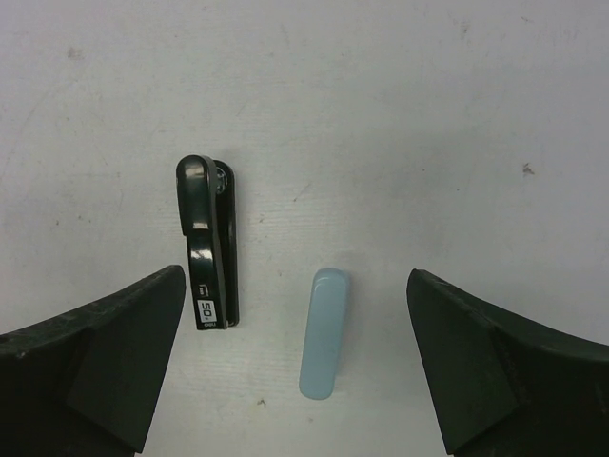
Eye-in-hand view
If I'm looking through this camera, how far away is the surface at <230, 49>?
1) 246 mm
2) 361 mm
2) 361 mm

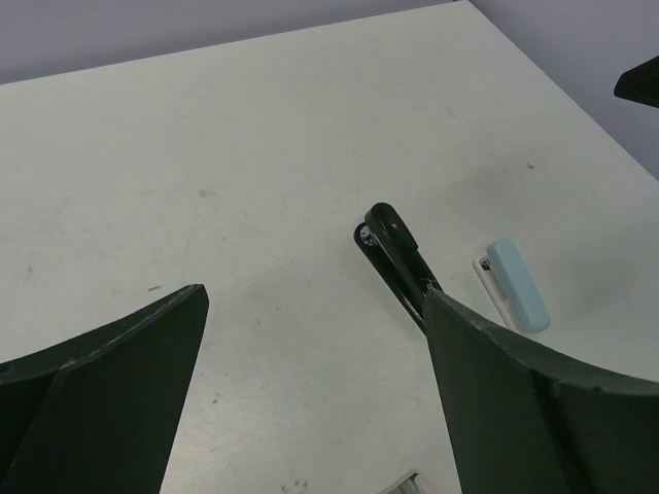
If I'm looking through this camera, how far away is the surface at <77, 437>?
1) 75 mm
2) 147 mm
1) 75 mm

